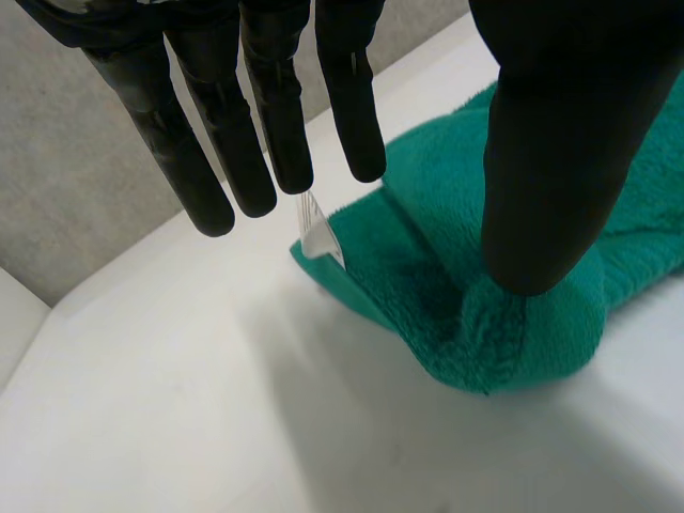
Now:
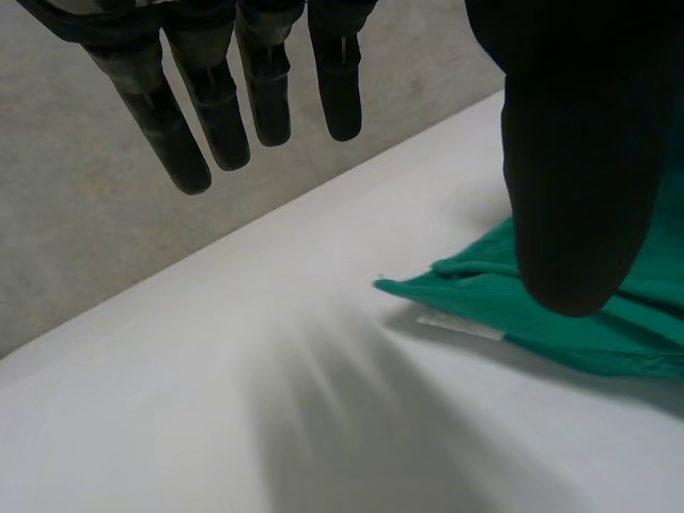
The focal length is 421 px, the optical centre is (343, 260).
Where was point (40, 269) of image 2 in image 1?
[85, 205]
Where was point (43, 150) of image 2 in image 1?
[69, 78]
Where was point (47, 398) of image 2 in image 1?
[124, 309]
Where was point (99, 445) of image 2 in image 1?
[195, 325]
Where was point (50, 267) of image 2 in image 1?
[94, 202]
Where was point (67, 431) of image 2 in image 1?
[156, 324]
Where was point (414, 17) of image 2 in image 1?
out of view
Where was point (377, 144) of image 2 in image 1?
[406, 44]
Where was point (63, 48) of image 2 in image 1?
out of view
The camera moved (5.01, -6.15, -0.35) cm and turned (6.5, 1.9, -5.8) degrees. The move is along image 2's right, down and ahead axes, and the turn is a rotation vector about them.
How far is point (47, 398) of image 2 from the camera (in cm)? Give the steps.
In image 1: (124, 309)
Lens distortion: small
Corrected for the turn = (124, 309) rotated by (-6.5, -1.9, 5.8) degrees = (96, 335)
Disparity in y = 335 - 398 = -63 px
Pixels from centre = 335 - 260 = 75 px
Depth = (focal length * move down - pixels from centre * move ahead) / disparity = (421 * (-6.15) - 75 * (-0.35)) / (-63) = (-2589.15 - (-26.25)) / (-63) = -2562.9 / (-63) = 40.7 cm
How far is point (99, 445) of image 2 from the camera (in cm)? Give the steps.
In image 1: (195, 325)
Lens distortion: small
Corrected for the turn = (195, 325) rotated by (-6.5, -1.9, 5.8) degrees = (167, 359)
Disparity in y = 359 - 445 = -86 px
Pixels from centre = 359 - 260 = 99 px
Depth = (focal length * move down - pixels from centre * move ahead) / disparity = (421 * (-6.15) - 99 * (-0.35)) / (-86) = (-2589.15 - (-34.65)) / (-86) = -2554.5 / (-86) = 29.7 cm
